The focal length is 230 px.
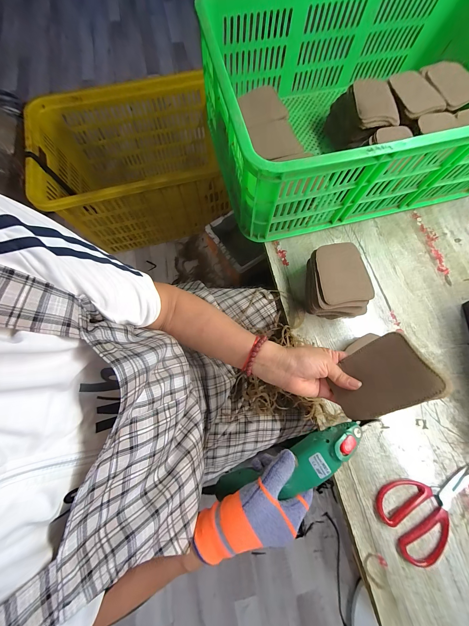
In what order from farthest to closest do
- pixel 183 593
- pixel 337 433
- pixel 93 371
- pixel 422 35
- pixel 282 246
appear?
pixel 183 593, pixel 422 35, pixel 282 246, pixel 337 433, pixel 93 371

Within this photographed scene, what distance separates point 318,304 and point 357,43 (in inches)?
27.17

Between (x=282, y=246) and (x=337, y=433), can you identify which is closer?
(x=337, y=433)

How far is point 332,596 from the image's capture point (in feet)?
2.524

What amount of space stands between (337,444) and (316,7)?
830 millimetres

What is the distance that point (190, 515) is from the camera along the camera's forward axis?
0.819 ft

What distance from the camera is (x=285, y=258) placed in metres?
0.498

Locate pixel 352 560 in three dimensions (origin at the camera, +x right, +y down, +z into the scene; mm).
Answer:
(409, 855, 778)

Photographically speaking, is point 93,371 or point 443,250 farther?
point 443,250

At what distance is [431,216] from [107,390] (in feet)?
2.428

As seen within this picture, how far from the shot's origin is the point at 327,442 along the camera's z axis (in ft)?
0.879

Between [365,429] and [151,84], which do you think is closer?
[365,429]

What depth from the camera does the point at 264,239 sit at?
1.636 ft

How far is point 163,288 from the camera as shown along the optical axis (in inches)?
13.59

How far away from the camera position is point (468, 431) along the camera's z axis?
1.359ft

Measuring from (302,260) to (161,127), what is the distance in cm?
108.1

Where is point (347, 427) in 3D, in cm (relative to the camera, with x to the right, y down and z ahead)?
(14.0, 14.1, 27.8)

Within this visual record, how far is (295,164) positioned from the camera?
1.015ft

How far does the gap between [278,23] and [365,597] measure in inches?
64.06

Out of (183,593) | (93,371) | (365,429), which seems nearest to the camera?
(93,371)

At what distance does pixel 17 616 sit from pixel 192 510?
14.8 centimetres

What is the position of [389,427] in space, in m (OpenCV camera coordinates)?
(0.283, 0.210, 0.412)

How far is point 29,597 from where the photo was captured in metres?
0.146
